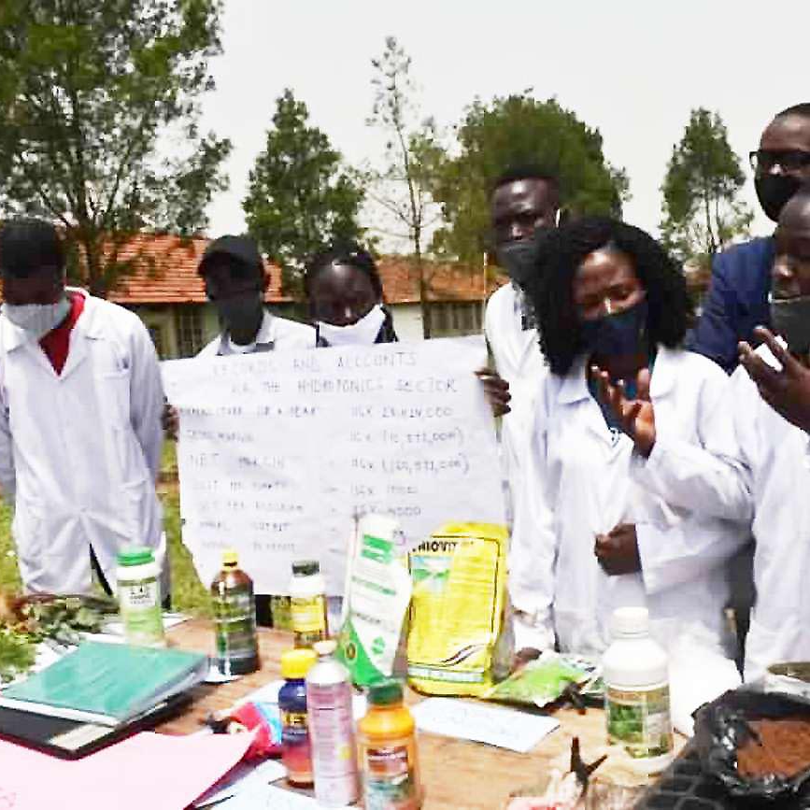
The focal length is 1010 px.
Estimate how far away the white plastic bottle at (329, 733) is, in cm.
180.2
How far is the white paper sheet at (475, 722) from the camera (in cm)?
208.8
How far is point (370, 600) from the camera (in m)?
2.279
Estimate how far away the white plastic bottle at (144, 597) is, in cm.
267.2
